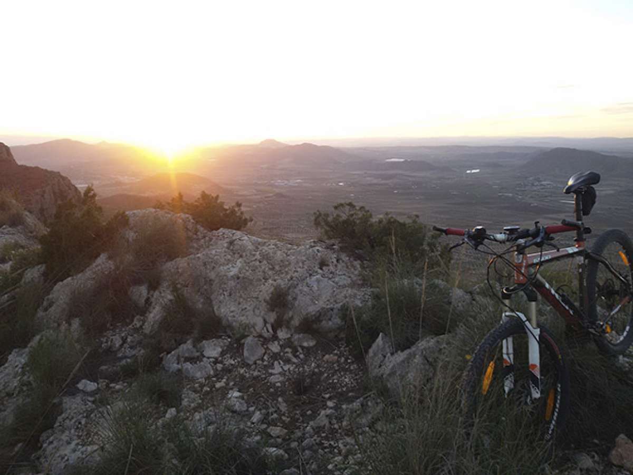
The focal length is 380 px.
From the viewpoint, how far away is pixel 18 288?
551 cm

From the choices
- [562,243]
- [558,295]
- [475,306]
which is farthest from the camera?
[562,243]

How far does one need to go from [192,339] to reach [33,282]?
284 centimetres

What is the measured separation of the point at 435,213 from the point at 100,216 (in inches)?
2246

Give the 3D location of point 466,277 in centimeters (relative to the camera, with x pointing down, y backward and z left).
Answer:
(56, -533, -212)

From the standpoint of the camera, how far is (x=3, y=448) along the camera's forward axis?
118 inches

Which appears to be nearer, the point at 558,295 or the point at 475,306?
the point at 558,295

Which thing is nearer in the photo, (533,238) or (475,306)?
(533,238)

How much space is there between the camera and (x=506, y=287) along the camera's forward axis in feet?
8.01

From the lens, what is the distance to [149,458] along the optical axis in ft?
7.89

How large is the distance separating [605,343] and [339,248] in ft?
12.2

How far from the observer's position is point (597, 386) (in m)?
2.67

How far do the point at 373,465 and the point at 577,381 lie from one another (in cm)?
174

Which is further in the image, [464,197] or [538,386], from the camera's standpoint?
[464,197]

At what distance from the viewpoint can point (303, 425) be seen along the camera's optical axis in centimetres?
321

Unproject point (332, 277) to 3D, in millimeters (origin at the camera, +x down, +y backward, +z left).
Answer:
(559, -5285, -226)

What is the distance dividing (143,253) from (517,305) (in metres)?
5.10

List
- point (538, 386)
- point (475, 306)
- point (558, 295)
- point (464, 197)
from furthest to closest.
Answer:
point (464, 197) > point (475, 306) > point (558, 295) > point (538, 386)

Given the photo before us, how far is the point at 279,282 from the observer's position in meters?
5.12

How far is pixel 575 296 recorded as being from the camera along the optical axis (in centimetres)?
376

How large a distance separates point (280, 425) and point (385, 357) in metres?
1.17

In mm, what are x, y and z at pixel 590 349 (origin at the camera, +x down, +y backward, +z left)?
(857, -2881, -2091)

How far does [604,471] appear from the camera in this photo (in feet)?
7.68
